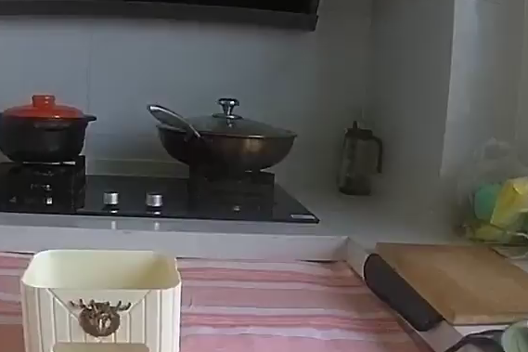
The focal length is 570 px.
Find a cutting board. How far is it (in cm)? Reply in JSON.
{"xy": [470, 285], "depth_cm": 75.9}
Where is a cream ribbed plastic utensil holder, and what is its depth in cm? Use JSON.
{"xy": [99, 310], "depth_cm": 54.4}
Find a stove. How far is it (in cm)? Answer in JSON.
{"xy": [63, 189], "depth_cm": 123.1}
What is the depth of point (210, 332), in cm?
74.5
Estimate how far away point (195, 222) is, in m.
1.101
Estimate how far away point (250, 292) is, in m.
0.902
